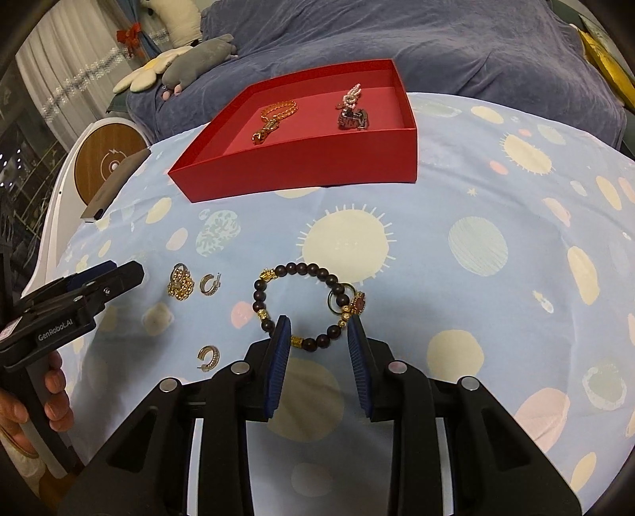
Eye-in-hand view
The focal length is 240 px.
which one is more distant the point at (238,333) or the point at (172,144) The point at (172,144).
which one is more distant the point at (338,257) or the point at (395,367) The point at (338,257).
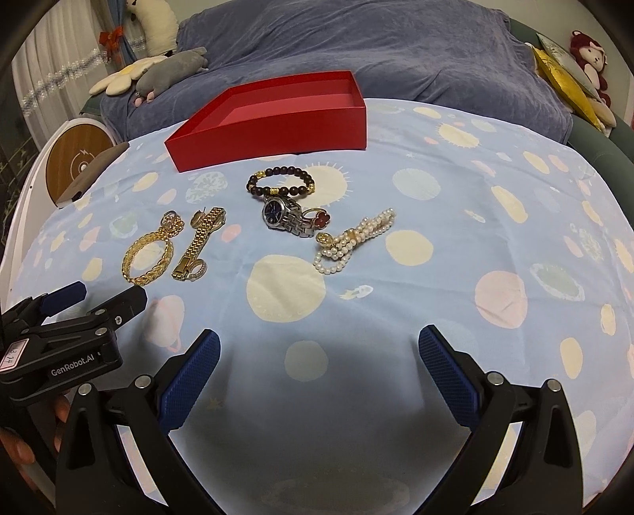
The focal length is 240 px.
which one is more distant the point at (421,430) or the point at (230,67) The point at (230,67).
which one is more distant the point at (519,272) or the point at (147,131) The point at (147,131).
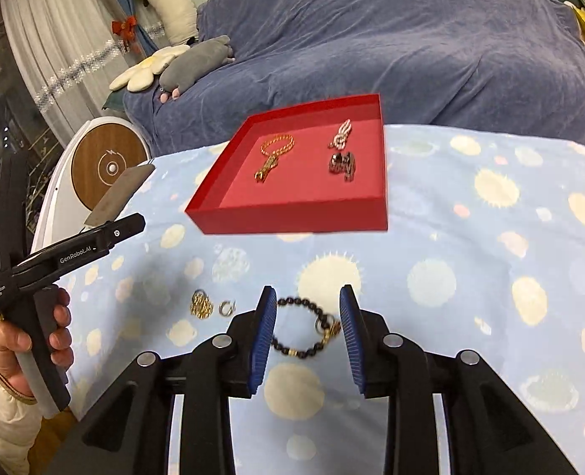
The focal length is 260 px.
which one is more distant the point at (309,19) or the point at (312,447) The point at (309,19).
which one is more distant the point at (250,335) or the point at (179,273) The point at (179,273).
